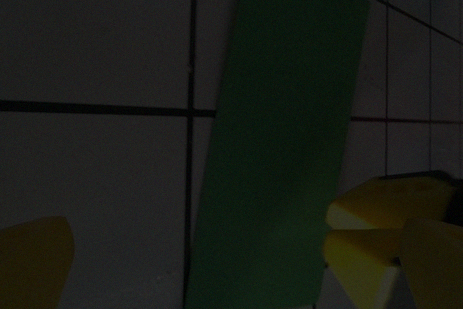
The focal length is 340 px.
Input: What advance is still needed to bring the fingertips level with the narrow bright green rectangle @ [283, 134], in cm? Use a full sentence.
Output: Ignoring sideways offset, the narrow bright green rectangle @ [283, 134] is ahead of the fingertips along the gripper's axis by 10.5 cm.
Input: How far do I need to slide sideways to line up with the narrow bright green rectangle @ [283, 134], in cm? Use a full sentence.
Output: The lateral offset of the narrow bright green rectangle @ [283, 134] from the gripper fingertips is 3.0 cm to the right.
